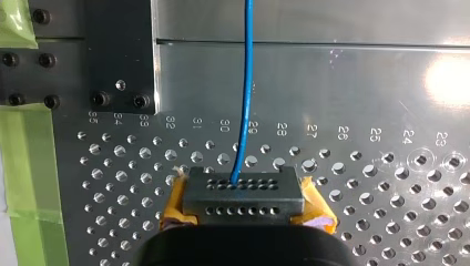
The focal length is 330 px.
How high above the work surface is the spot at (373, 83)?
0.0 cm
